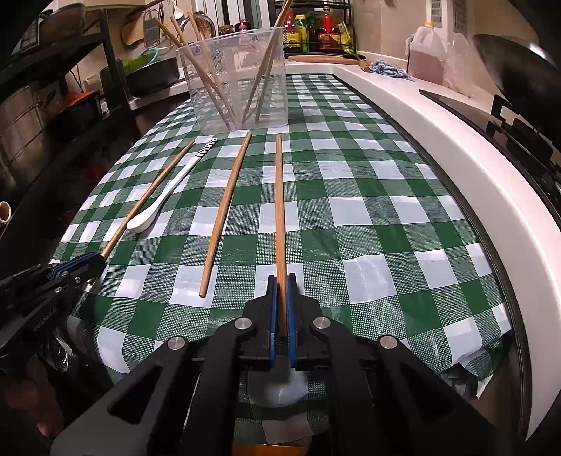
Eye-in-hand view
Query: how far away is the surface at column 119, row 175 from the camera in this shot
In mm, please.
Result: 259 mm
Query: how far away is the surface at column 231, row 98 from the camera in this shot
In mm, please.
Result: 262 mm
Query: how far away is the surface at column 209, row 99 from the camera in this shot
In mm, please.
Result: 263 mm
